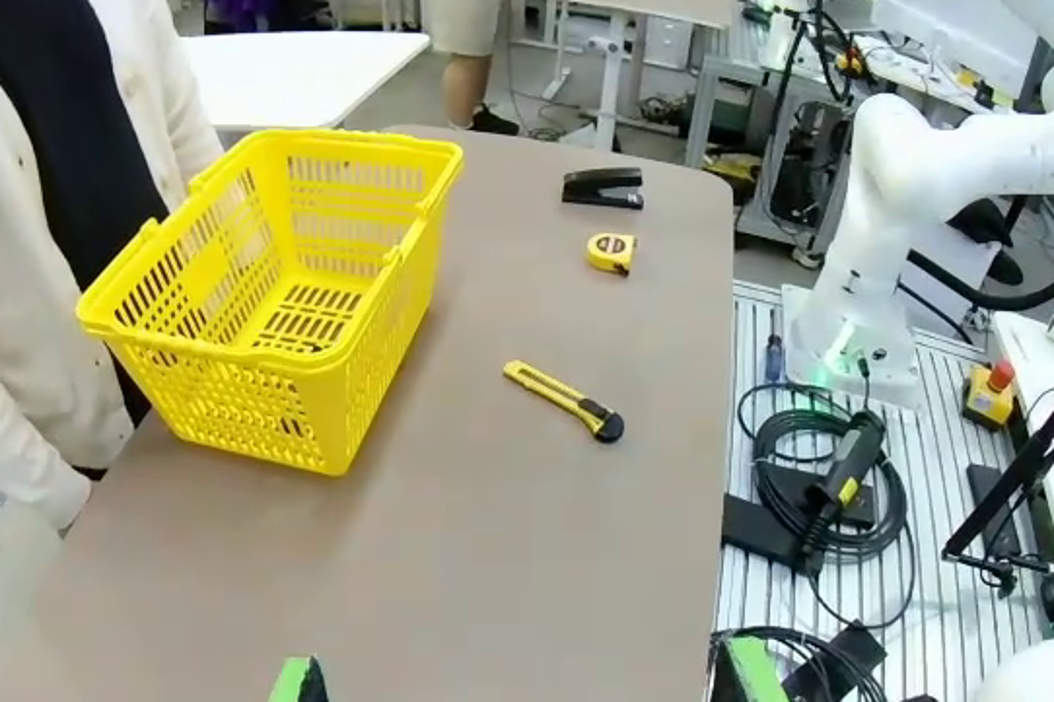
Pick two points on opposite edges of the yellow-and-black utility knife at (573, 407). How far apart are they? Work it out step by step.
Actual size ≈ 14.1 cm
Endpoints: (505, 369), (620, 434)
Size in the image = √((620 − 505)² + (434 − 369)²) = 132 px
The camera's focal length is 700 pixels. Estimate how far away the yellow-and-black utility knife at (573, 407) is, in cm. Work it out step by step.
Distance from the camera = focal length × actual size / size in the image = 700 × 14.1 / 132 = 74.8 cm
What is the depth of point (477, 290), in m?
0.834
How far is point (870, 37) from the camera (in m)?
1.973
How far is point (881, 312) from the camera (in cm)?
89.1
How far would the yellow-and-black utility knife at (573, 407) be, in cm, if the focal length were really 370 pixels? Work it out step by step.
Distance from the camera = focal length × actual size / size in the image = 370 × 14.1 / 132 = 39.5 cm
